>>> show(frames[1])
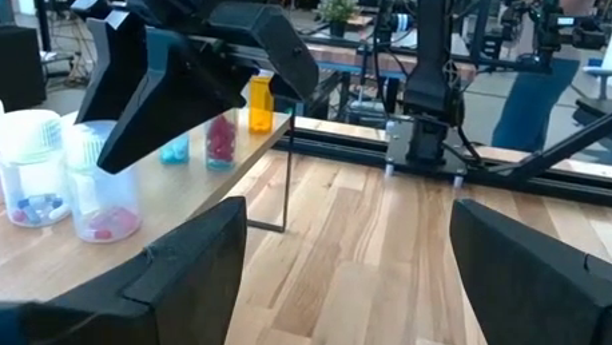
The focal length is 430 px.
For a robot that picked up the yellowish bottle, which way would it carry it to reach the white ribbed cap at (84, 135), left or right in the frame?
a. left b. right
a
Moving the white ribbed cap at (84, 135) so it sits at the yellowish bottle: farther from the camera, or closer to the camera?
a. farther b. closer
a
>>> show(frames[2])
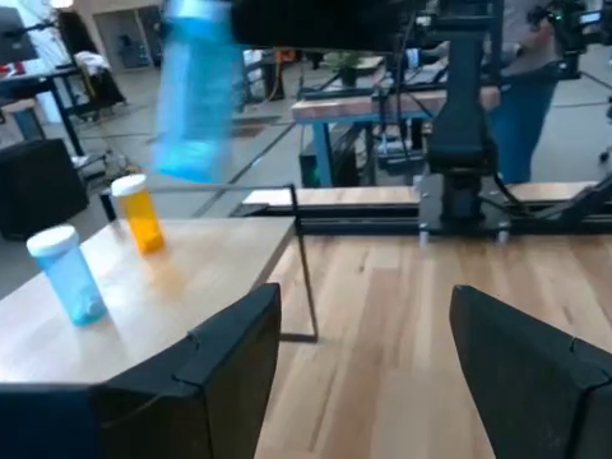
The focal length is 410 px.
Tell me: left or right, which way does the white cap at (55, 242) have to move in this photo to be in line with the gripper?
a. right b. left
a
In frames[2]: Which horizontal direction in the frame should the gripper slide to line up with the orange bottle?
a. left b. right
a
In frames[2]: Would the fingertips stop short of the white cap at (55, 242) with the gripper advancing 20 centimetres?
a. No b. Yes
a
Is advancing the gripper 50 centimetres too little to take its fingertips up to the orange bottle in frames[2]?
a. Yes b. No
b
